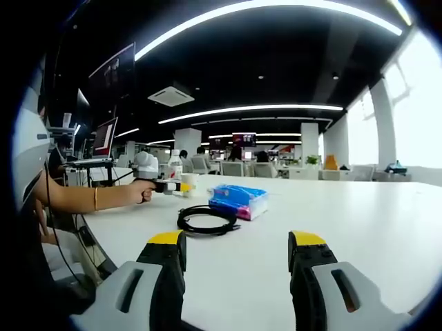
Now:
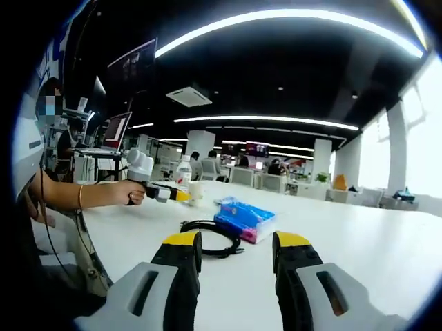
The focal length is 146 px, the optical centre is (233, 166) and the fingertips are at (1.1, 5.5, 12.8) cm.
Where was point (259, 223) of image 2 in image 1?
[251, 200]
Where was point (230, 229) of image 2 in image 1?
[225, 210]
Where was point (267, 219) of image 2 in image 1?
[259, 196]
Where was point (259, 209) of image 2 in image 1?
[250, 188]
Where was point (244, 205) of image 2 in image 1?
[236, 187]
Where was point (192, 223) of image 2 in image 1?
[188, 209]
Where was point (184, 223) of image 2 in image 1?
[182, 210]
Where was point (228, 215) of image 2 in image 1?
[221, 198]
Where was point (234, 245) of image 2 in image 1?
[231, 223]
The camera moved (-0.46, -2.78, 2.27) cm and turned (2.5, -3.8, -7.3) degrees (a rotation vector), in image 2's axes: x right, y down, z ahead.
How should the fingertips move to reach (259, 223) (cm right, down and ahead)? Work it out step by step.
Same point in image 1: (251, 200)
Lens distortion: too large to triangulate
Estimated depth ≈ 31.7 cm
Right of the camera ≈ 6.1 cm
Down from the camera ≈ 13.2 cm
Offset = (right, down, depth) − fingertips = (6.1, 13.2, 31.7) − (1.1, 5.5, 12.8) = (5.0, 7.7, 18.9) cm
Is that point where the fingertips would close? no
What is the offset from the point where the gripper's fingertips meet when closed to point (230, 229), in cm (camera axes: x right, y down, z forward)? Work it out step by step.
Same point in image 1: (225, 210)
Lens distortion: too large to triangulate
Estimated depth ≈ 33.2 cm
Right of the camera ≈ -0.7 cm
Down from the camera ≈ 15.2 cm
Offset = (right, down, depth) − fingertips = (-0.7, 15.2, 33.2) − (1.1, 5.5, 12.8) = (-1.8, 9.7, 20.4) cm
Is that point where the fingertips would close? no
